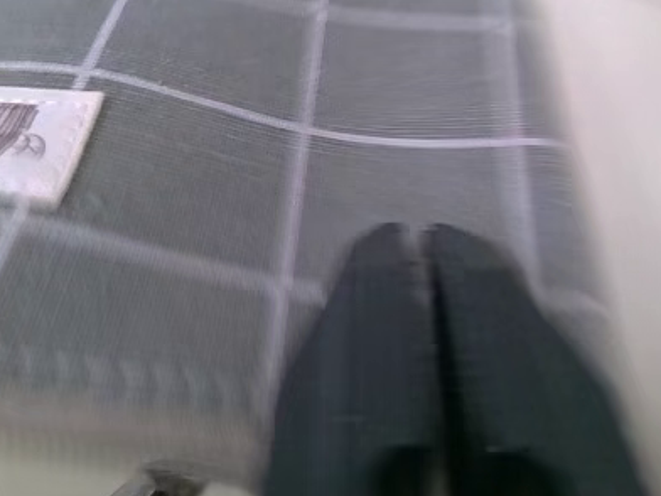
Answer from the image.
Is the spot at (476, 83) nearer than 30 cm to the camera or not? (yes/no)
Yes
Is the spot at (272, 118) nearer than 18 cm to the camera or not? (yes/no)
Yes
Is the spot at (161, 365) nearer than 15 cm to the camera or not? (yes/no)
Yes
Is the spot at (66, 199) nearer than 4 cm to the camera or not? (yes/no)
No
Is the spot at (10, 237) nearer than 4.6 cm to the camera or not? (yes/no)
No
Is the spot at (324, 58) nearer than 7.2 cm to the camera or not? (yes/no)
No
